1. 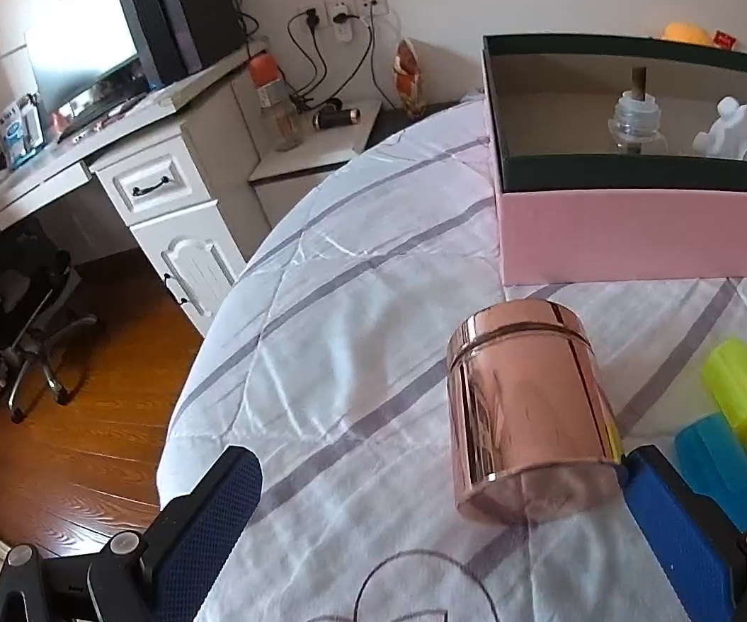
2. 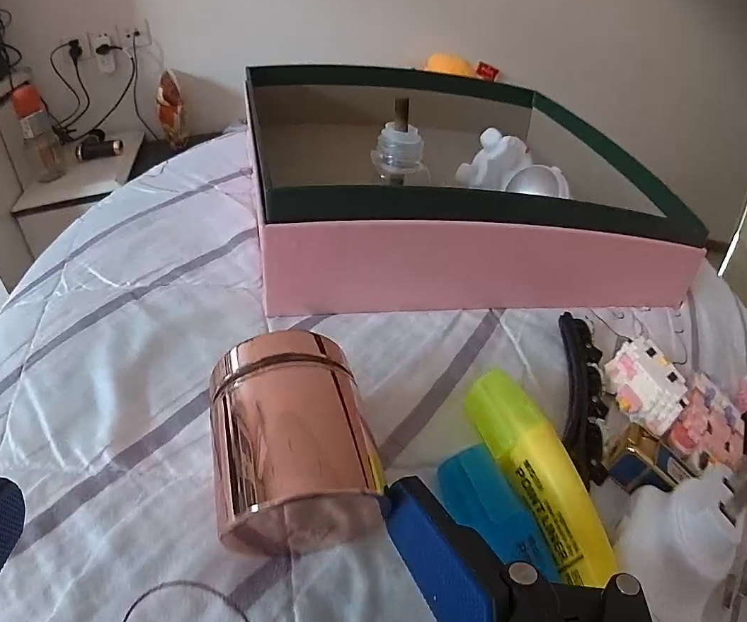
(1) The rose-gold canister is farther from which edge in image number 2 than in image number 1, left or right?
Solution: right
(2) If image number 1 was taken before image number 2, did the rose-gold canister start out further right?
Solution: yes
